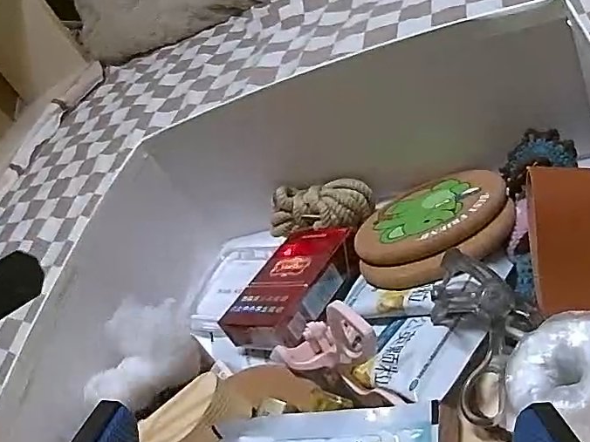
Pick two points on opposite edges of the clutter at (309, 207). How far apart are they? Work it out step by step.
Actual size ≈ 7.1 cm
Endpoints: (272, 213), (373, 199)
Apparent size = √((373 - 272)² + (213 - 199)²) = 102 px
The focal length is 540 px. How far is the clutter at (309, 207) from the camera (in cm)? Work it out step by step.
Depth = focal length · actual size / apparent size = 540 · 7.1 / 102 = 37.6 cm
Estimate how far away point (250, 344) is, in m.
0.317
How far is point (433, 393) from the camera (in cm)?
22.2
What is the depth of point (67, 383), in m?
0.284
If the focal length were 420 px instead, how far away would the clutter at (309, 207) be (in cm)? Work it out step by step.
Depth = focal length · actual size / apparent size = 420 · 7.1 / 102 = 29.2 cm
